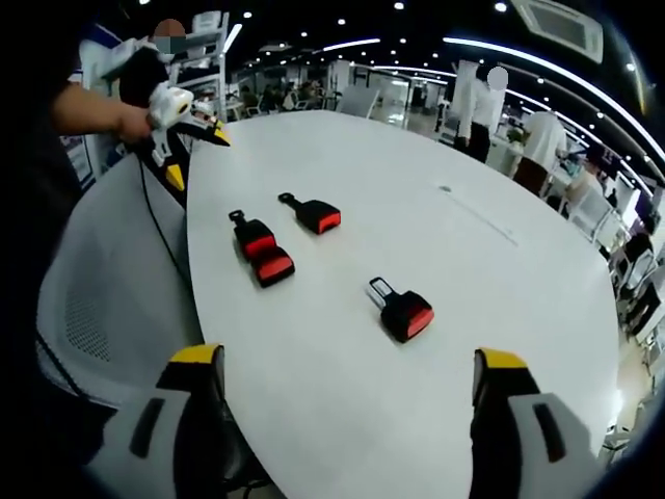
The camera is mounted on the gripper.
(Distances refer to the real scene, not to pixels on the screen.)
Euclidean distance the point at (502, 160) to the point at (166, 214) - 3.398 metres
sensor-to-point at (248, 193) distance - 0.447 metres
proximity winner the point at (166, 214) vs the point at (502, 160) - The point at (166, 214)
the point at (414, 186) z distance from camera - 0.518 metres
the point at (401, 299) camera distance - 0.234 metres
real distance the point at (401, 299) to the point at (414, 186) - 0.380 metres
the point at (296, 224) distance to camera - 0.369 metres
